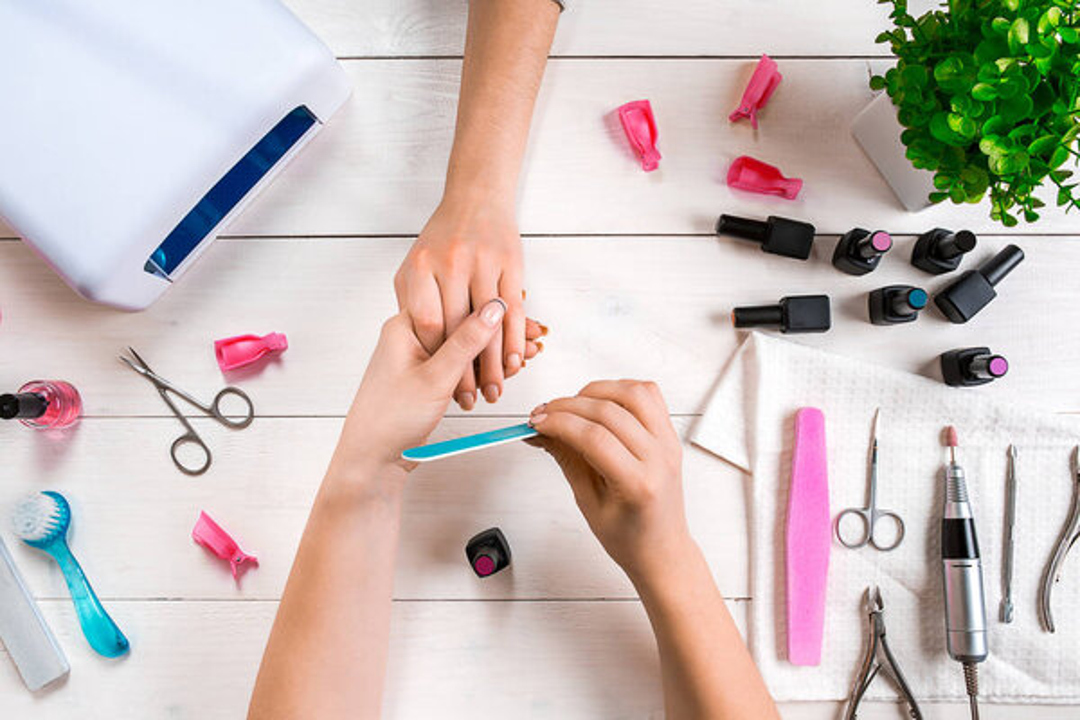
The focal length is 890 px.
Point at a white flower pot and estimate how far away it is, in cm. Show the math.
Pixel: (891, 152)
Opposite edges: (866, 107), (922, 207)
Size in the image = √((922 - 866)² + (207 - 107)²) = 115 px
True size ≈ 8.1 cm
Depth = focal length · true size / size in the image = 890 · 8.1 / 115 = 62.7 cm
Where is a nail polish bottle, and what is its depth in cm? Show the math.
Pixel: (787, 315)
Opposite edges: (731, 317), (828, 314)
Size in the image = √((828 - 731)² + (317 - 314)²) = 97 px
True size ≈ 6.8 cm
Depth = focal length · true size / size in the image = 890 · 6.8 / 97 = 62.4 cm
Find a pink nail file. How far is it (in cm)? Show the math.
Pixel: (807, 539)
Opposite edges: (803, 663), (810, 407)
Size in the image = √((810 - 803)² + (663 - 407)²) = 256 px
True size ≈ 17.7 cm
Depth = focal length · true size / size in the image = 890 · 17.7 / 256 = 61.5 cm
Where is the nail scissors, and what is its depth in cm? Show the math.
Pixel: (870, 510)
Opposite edges: (870, 544), (879, 409)
Size in the image = √((879 - 870)² + (544 - 409)²) = 135 px
True size ≈ 9.4 cm
Depth = focal length · true size / size in the image = 890 · 9.4 / 135 = 62.0 cm
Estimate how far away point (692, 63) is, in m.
0.648
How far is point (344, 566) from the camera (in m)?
0.539
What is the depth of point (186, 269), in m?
0.638
